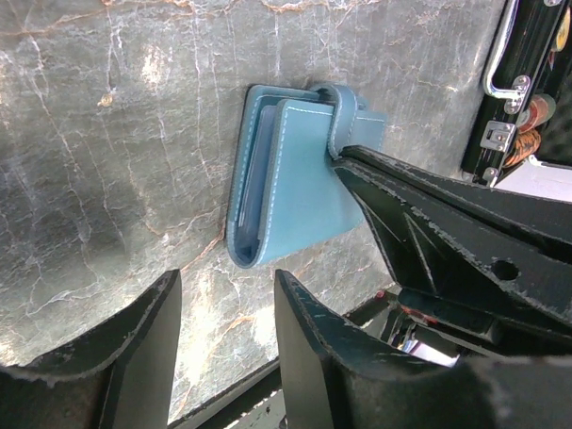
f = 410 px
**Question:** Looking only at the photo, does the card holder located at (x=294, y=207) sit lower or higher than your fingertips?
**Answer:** Higher.

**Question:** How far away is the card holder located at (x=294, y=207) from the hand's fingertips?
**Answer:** Roughly 54 mm.

